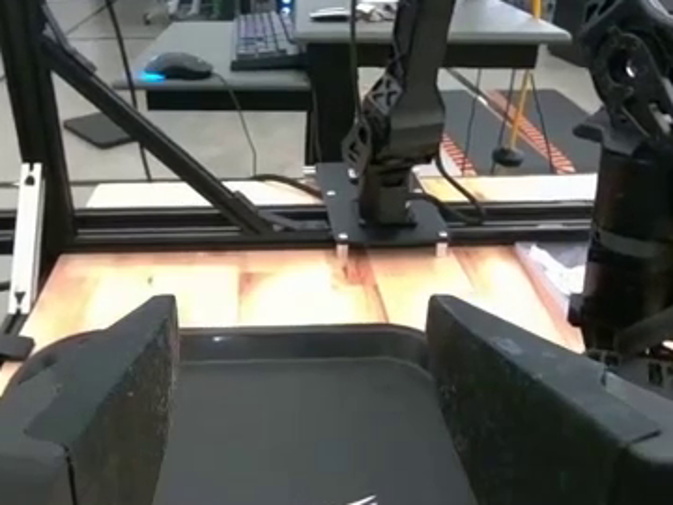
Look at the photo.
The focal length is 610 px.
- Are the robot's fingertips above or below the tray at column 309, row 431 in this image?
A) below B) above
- B)
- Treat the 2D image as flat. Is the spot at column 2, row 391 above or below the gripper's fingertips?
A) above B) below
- B)
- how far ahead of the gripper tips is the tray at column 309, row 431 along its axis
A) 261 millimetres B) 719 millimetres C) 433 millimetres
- A)
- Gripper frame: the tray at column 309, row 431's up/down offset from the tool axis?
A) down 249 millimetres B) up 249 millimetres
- A)
